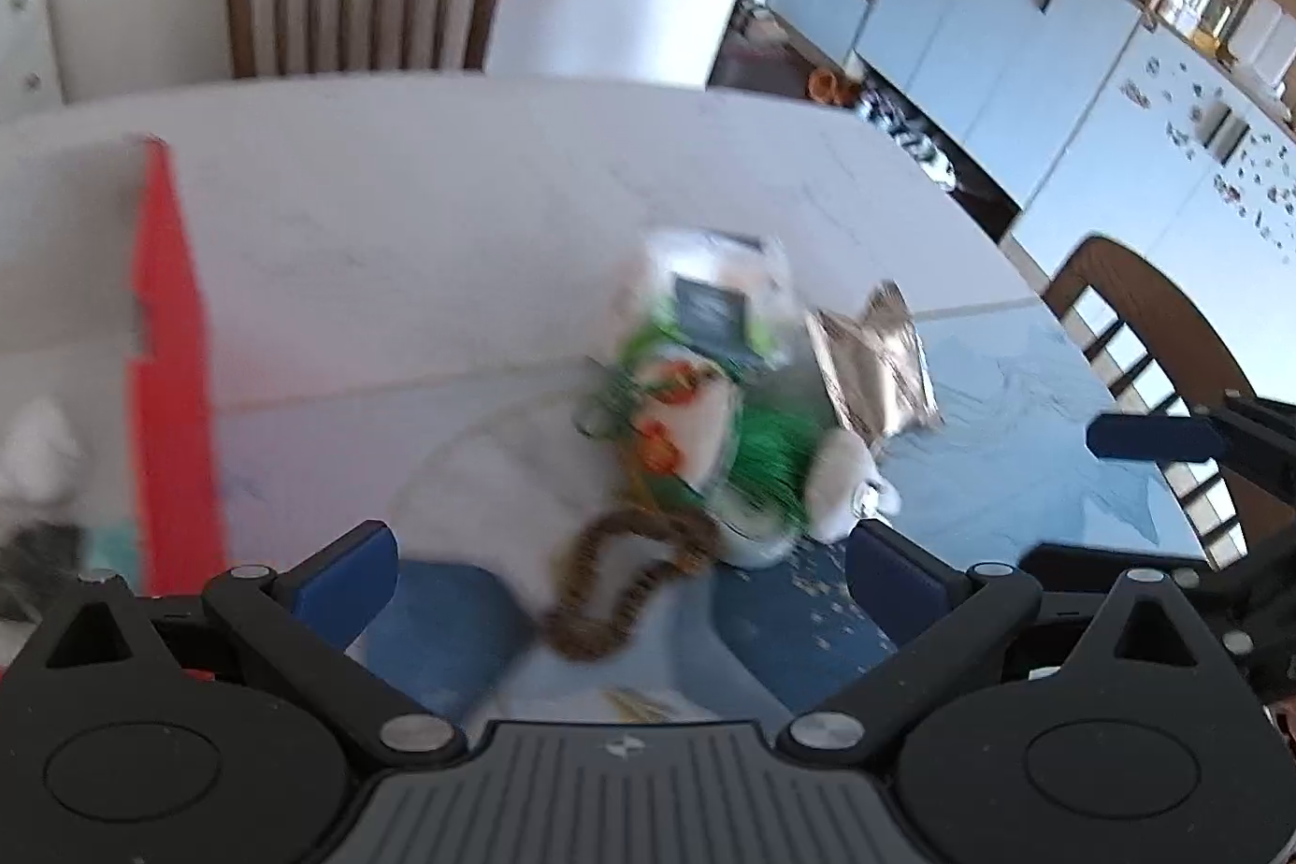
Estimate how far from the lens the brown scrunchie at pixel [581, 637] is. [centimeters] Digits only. 26.2
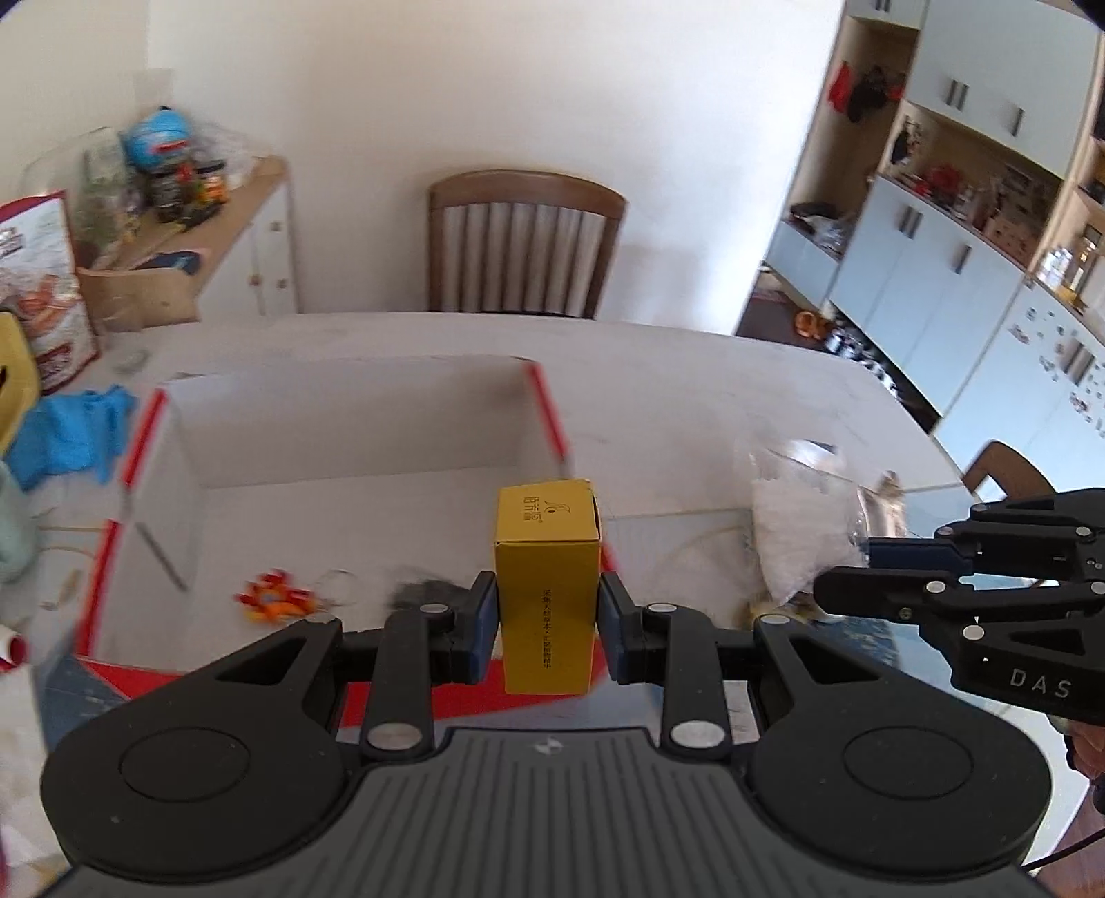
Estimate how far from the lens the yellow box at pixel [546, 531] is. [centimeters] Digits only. 13.9
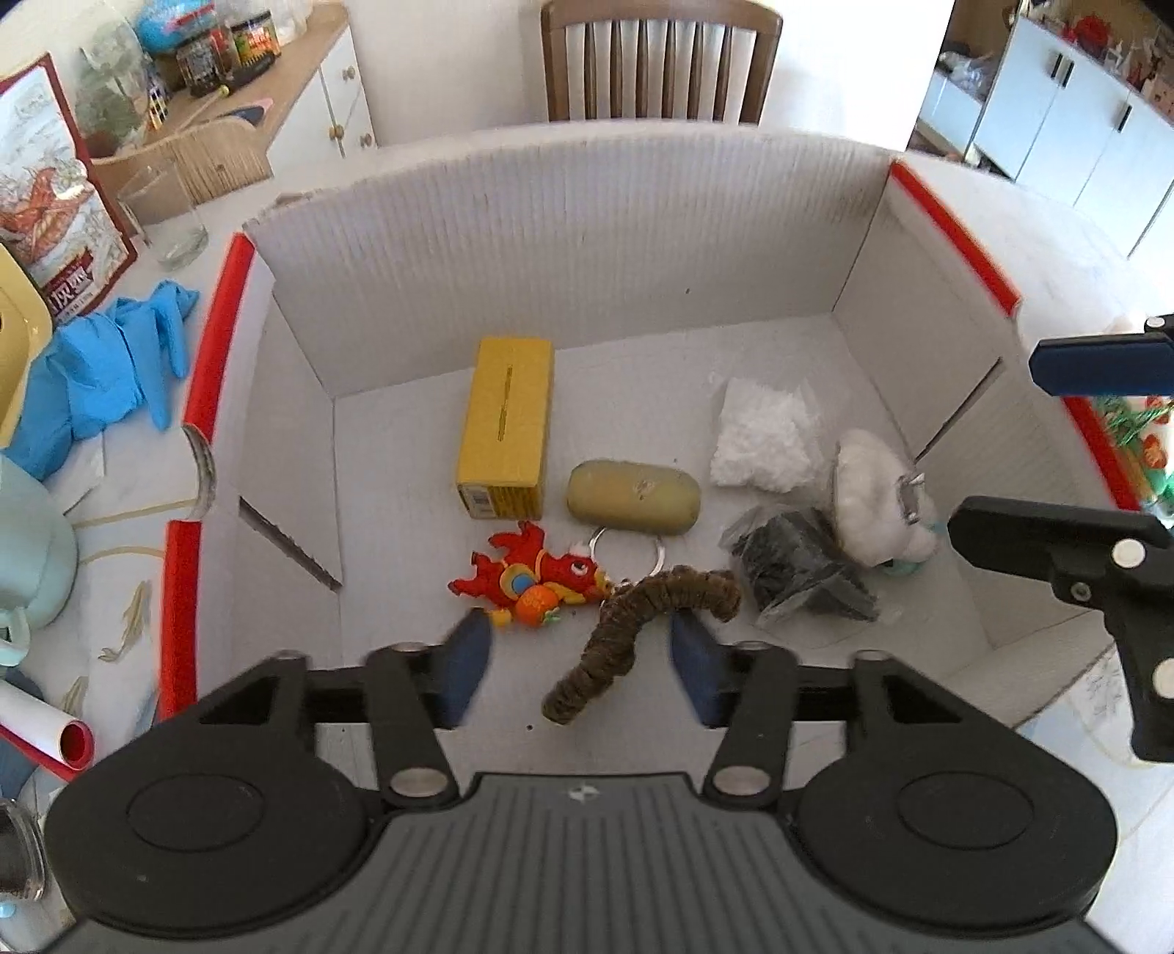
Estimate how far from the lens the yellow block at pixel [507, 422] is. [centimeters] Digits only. 20.7
